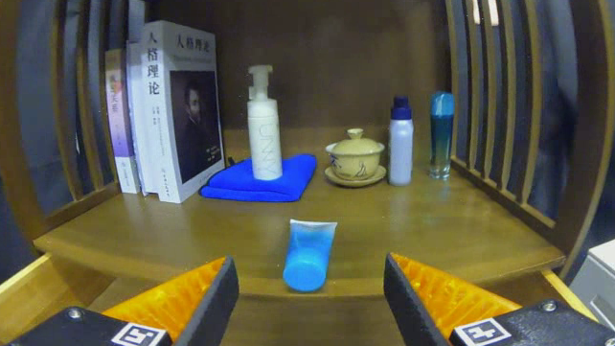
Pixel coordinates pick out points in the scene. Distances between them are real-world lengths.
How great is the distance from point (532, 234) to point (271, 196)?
0.965 feet

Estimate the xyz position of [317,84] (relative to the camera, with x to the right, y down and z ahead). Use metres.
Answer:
(0.016, -0.162, 0.487)

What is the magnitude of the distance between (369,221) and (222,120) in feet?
1.056

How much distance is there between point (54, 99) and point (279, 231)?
0.312m

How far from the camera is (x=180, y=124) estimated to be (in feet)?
1.227

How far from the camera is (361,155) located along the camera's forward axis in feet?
1.283

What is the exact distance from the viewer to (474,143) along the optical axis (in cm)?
40.3

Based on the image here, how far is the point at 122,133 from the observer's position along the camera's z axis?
371 millimetres

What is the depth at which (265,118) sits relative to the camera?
1.335 feet

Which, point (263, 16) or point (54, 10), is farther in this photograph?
point (263, 16)

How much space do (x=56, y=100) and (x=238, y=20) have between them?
0.324 metres

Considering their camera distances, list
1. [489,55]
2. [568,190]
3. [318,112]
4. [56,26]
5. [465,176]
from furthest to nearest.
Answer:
[318,112]
[465,176]
[489,55]
[56,26]
[568,190]

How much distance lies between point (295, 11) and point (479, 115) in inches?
13.46

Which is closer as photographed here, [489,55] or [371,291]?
[371,291]

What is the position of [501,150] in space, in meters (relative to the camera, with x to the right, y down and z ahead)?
(0.231, -0.022, 0.324)

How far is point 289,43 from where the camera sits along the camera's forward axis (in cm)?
46.5

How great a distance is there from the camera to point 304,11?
1.459 ft

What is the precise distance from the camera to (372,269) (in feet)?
0.769

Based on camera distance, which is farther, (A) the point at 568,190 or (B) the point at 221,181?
(B) the point at 221,181

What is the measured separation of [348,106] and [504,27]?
285 millimetres

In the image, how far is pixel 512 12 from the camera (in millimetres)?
255

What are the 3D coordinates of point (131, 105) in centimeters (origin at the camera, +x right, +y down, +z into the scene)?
(-22.8, -9.2, 35.1)

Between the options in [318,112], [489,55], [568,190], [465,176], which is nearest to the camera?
[568,190]
